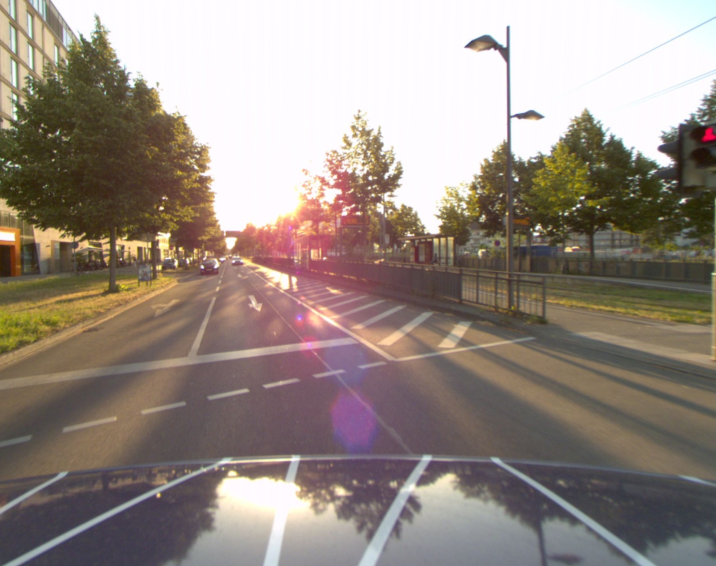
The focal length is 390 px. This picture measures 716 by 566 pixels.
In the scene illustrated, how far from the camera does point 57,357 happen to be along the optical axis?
21.4 feet

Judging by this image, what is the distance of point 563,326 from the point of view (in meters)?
9.03

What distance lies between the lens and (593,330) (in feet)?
28.6

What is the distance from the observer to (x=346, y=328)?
9.10 metres

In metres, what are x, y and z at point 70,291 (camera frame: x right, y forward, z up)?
(-14.68, 17.66, -0.45)

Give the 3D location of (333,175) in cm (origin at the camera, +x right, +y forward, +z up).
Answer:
(-137, 1886, 528)

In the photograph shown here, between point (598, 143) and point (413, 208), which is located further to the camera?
point (413, 208)

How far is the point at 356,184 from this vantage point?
18.5 metres

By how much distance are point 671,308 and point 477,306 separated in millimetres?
5208

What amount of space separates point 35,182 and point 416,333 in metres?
14.5

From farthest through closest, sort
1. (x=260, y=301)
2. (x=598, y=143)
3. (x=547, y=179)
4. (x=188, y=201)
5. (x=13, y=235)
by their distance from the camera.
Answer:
(x=598, y=143) → (x=13, y=235) → (x=188, y=201) → (x=547, y=179) → (x=260, y=301)

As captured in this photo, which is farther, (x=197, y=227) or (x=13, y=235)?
(x=197, y=227)

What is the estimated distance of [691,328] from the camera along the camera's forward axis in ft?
30.1

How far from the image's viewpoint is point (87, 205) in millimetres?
13513

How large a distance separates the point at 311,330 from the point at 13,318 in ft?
27.2

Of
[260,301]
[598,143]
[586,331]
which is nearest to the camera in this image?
[586,331]

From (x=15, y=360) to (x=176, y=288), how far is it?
17006 millimetres

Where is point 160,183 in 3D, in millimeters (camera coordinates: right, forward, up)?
(-8567, 15311, 4271)

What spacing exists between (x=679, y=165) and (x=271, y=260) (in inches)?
2120

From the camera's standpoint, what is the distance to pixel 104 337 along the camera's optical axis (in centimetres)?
829

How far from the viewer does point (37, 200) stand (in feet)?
43.2

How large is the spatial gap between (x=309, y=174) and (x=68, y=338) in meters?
21.7

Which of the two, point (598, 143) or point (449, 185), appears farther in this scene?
point (598, 143)
